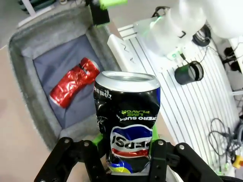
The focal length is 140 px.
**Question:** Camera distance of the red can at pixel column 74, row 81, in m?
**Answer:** 0.290 metres

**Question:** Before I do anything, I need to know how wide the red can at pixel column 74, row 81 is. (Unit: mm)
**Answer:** 50 millimetres

